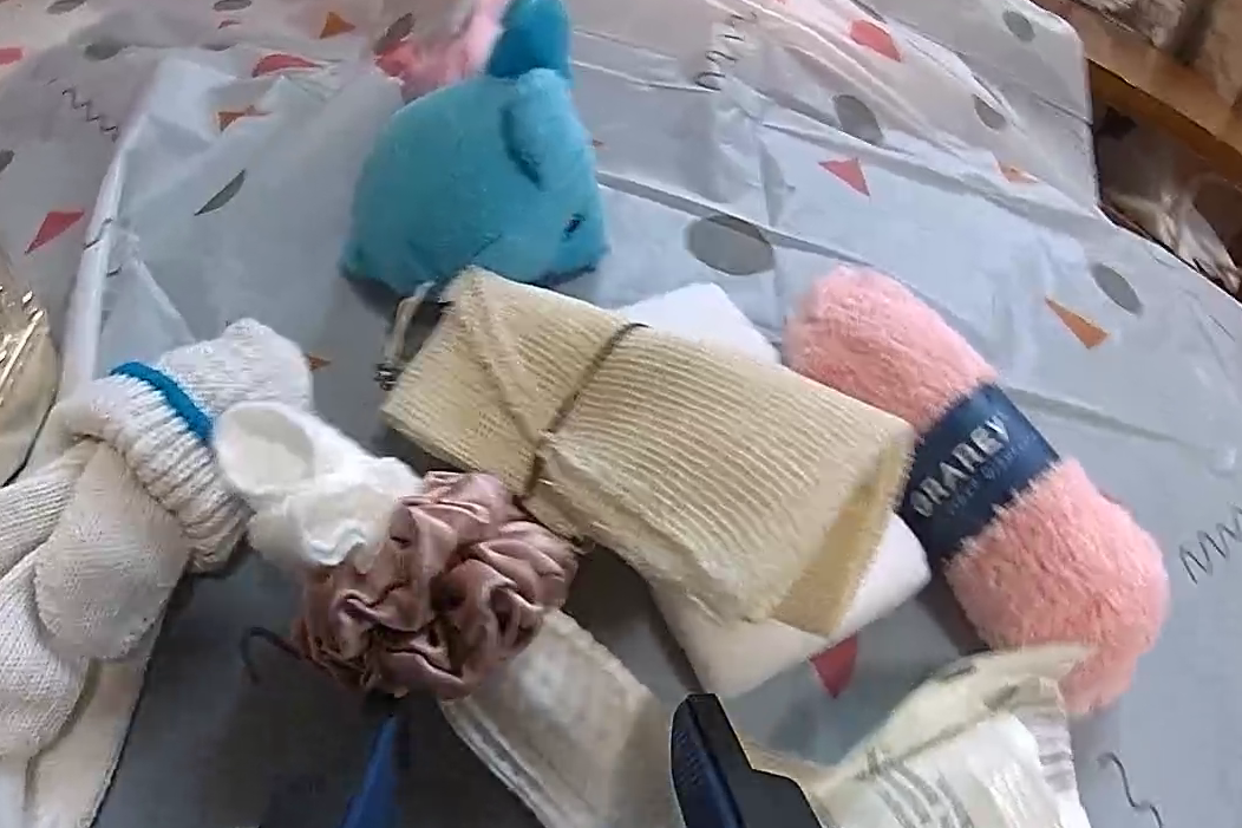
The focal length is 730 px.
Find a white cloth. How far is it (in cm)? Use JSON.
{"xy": [734, 653], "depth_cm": 13.9}
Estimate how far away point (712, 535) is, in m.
0.10
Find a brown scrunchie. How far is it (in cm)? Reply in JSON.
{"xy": [466, 574], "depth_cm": 11.7}
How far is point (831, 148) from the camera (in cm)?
26.5
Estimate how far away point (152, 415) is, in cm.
12.7
